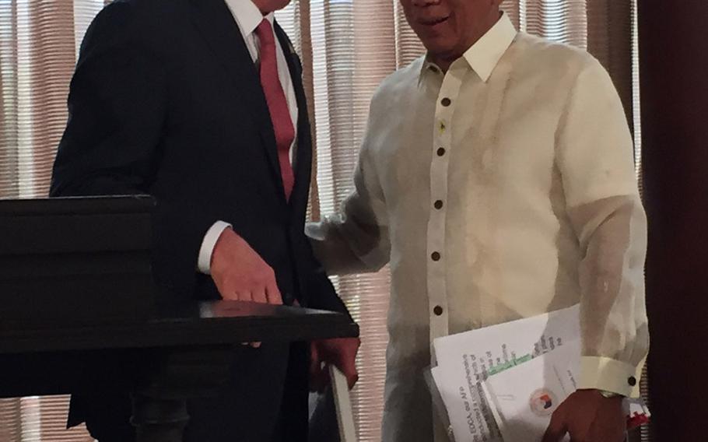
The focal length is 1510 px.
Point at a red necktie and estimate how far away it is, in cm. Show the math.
Location: (276, 103)
Opposite edges: (264, 19), (289, 198)
Apparent size = √((289 - 264)² + (198 - 19)²) = 181 px
True size ≈ 30.4 cm
Depth = focal length · true size / apparent size = 1510 · 30.4 / 181 = 253.6 cm
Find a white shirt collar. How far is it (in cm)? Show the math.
Location: (488, 48)
Opposite edges: (424, 69), (515, 28)
Apparent size = √((515 - 424)² + (69 - 28)²) = 100 px
True size ≈ 18.4 cm
Depth = focal length · true size / apparent size = 1510 · 18.4 / 100 = 277.8 cm
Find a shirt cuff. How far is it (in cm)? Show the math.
Location: (610, 376)
Opposite edges: (580, 370), (639, 381)
Apparent size = √((639 - 580)² + (381 - 370)²) = 60 px
True size ≈ 10.1 cm
Depth = focal length · true size / apparent size = 1510 · 10.1 / 60 = 254.2 cm
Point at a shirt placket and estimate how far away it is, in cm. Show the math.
Location: (441, 202)
Opposite edges: (434, 363), (453, 64)
Apparent size = √((453 - 434)² + (363 - 64)²) = 300 px
True size ≈ 54.4 cm
Depth = focal length · true size / apparent size = 1510 · 54.4 / 300 = 273.8 cm
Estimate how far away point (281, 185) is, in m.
2.489
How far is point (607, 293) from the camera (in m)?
2.586
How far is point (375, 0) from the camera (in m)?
3.380
